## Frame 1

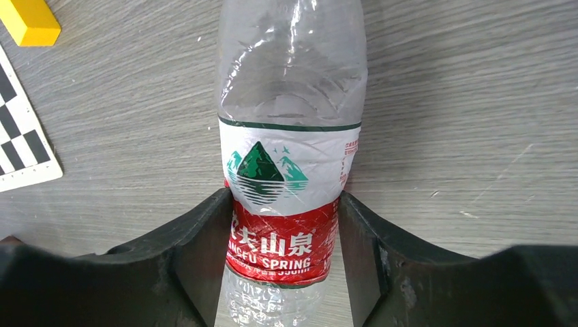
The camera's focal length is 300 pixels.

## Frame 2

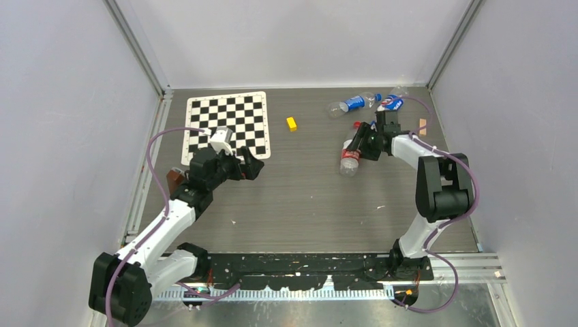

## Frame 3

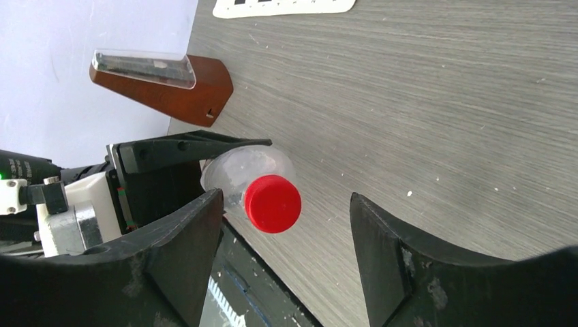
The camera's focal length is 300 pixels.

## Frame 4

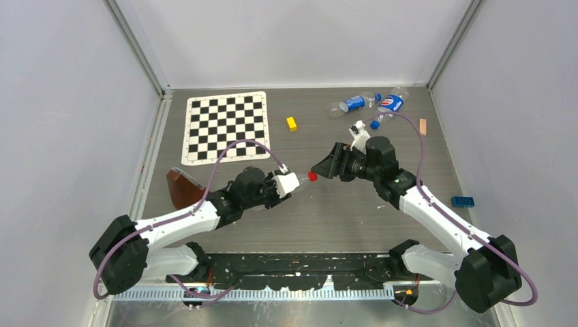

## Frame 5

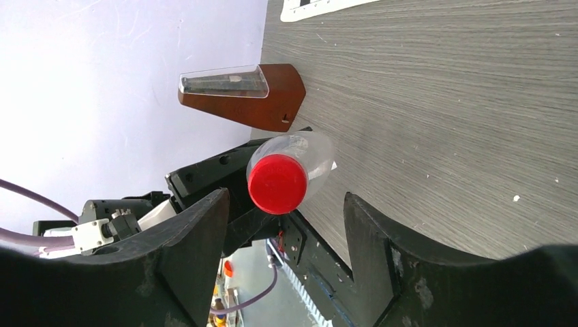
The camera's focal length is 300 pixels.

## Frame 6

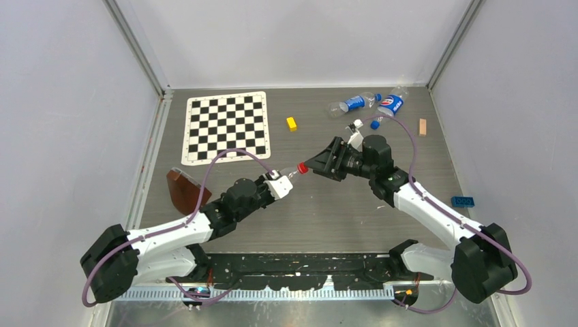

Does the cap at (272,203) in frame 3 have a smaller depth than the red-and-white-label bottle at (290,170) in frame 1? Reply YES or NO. NO
